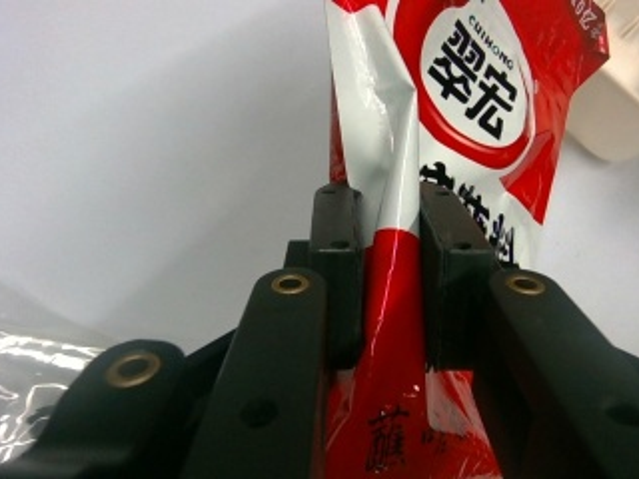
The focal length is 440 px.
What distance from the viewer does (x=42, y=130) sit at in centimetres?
20.9

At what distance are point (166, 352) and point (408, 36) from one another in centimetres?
10.5

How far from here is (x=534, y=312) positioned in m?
0.066

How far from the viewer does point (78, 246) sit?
0.191 meters

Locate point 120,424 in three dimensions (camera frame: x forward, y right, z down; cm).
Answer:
(5.3, -2.3, 2.2)

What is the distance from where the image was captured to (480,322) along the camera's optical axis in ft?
0.255

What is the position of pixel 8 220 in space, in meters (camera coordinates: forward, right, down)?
(0.190, -0.129, -0.008)

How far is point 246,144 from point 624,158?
0.739 feet

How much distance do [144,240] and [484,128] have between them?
0.487 feet

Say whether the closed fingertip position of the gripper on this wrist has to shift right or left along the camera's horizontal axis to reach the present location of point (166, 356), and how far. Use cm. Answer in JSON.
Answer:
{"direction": "left", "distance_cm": 3.5}

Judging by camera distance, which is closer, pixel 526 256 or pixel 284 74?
pixel 526 256

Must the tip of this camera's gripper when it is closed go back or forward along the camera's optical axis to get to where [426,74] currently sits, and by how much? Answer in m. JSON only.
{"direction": "forward", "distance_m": 0.021}

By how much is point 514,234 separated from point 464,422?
90 mm

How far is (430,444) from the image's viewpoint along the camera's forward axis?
92mm

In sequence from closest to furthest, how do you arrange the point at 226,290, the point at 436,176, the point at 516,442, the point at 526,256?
the point at 516,442 → the point at 436,176 → the point at 526,256 → the point at 226,290

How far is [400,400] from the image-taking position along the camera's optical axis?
87 mm

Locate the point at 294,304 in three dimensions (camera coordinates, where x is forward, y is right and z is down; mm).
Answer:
(72, -4, 11)

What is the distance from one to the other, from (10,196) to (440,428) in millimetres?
196

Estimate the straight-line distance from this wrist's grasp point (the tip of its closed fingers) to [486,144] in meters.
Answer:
0.069

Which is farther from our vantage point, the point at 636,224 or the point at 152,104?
the point at 636,224

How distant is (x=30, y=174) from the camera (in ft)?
0.655

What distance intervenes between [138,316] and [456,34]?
0.161 m

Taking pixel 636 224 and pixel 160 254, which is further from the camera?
pixel 636 224

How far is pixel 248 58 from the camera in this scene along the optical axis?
9.73 inches

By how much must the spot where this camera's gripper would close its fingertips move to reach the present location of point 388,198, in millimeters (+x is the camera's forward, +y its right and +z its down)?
(-12, 2, -4)

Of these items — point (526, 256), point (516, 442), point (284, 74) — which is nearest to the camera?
point (516, 442)

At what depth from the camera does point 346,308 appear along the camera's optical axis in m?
0.082
